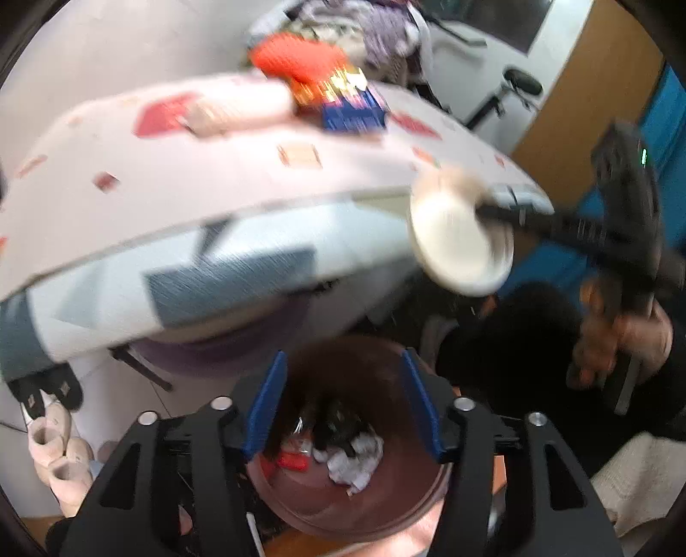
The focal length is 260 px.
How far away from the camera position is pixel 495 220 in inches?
6.75

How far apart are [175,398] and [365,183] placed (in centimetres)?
60.0

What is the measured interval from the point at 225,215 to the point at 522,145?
96.9 centimetres

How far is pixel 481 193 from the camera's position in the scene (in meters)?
0.177

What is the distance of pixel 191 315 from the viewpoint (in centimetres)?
14.2

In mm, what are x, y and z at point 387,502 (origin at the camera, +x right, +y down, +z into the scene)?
(71, 332, 296)

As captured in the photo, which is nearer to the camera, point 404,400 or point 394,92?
point 404,400

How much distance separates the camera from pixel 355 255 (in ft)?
0.653

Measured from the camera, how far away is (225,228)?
170 millimetres

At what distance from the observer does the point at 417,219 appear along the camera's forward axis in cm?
16.8

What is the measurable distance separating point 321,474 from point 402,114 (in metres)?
0.728

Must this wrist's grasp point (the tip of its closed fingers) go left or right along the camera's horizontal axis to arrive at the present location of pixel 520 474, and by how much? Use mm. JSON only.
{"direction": "right", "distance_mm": 54}

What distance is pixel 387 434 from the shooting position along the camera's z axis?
0.425 meters

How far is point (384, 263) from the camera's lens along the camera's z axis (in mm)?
216

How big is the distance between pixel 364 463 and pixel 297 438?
0.136 m

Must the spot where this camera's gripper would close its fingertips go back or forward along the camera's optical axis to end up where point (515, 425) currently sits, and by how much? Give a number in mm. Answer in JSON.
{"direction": "back", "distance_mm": 64}

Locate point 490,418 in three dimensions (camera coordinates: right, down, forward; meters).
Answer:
(0.047, 0.043, 0.066)

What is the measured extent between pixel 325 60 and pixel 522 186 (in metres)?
0.432

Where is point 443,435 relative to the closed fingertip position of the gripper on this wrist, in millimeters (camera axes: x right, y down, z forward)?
(32, 12, -63)

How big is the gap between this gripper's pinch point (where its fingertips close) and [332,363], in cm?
25.8

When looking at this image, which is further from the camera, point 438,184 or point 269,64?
point 269,64

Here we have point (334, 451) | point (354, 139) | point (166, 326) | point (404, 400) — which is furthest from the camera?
point (334, 451)

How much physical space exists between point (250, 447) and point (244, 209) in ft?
0.539

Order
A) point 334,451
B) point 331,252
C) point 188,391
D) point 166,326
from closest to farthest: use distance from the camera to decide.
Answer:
point 166,326 → point 331,252 → point 334,451 → point 188,391

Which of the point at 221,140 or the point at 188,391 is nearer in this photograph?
the point at 221,140

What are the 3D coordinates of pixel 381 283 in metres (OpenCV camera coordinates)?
(0.131, -0.003, 0.855)

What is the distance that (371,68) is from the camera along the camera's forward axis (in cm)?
70.6
